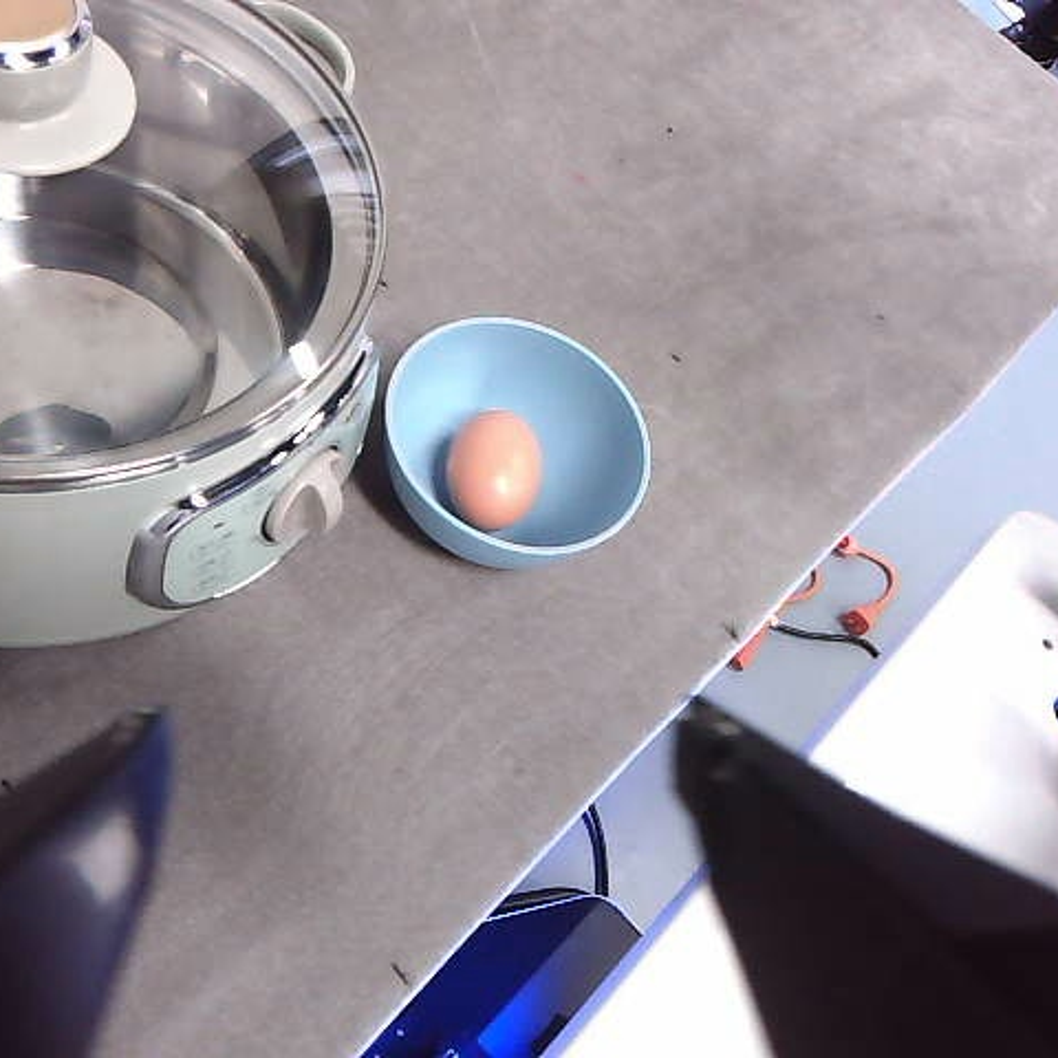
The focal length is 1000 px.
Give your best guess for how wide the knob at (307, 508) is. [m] 0.035 m
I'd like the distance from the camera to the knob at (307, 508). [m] 0.339 m
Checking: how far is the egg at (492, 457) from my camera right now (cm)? 44.3 cm
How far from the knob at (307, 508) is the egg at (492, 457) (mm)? 128 mm
